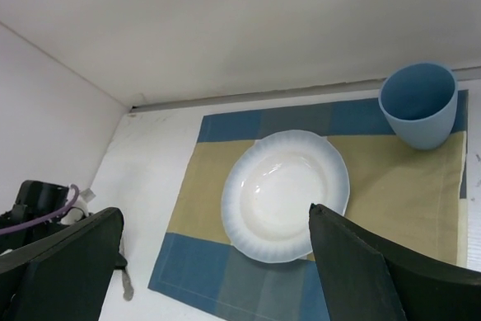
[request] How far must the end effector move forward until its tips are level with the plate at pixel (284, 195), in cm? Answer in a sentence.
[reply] The plate at pixel (284, 195) is 21.6 centimetres ahead.
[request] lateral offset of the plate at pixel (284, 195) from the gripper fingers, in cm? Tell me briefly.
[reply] Maybe 9.7 centimetres right.
